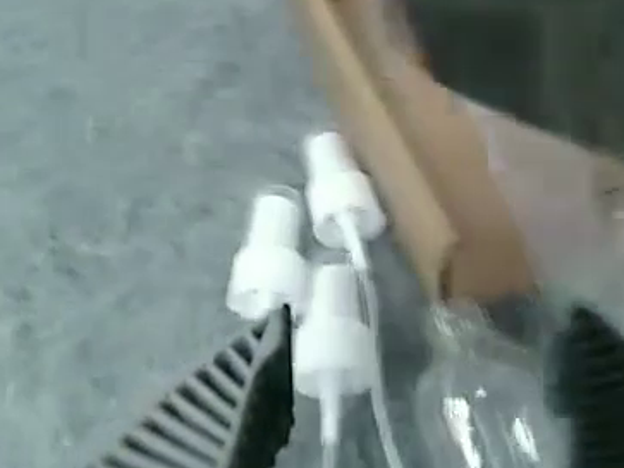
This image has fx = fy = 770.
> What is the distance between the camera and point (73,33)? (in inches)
11.9
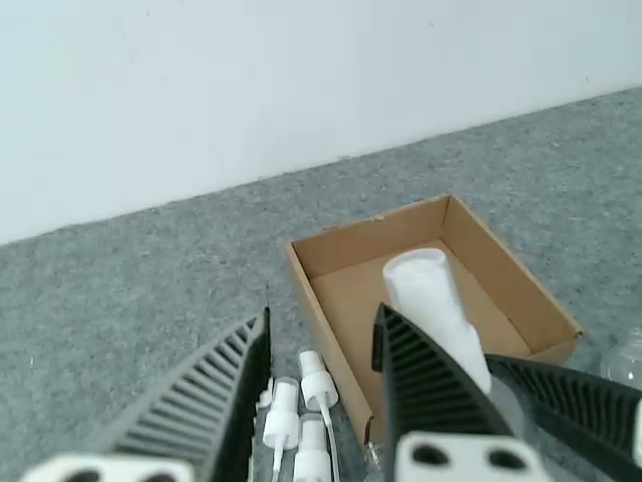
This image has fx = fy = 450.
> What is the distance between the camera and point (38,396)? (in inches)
12.4
